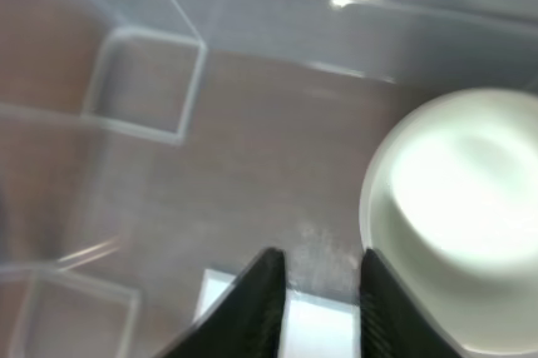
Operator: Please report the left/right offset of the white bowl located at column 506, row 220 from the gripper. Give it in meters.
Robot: right by 0.096
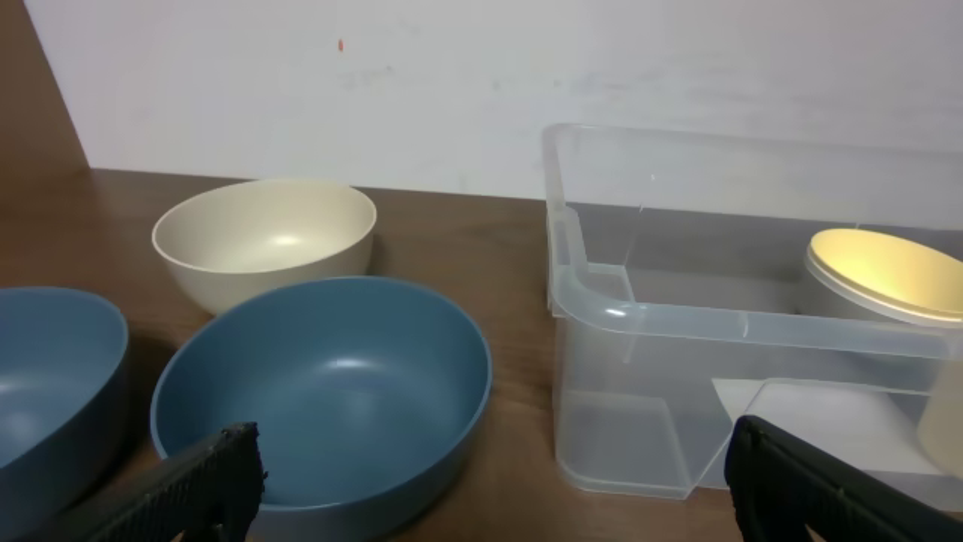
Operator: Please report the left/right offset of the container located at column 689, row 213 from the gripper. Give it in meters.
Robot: right by 0.176
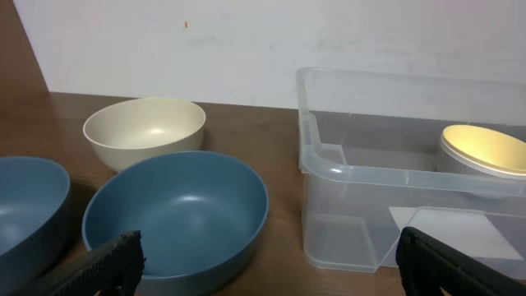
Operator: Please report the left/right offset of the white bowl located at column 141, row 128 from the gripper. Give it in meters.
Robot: left by 0.211
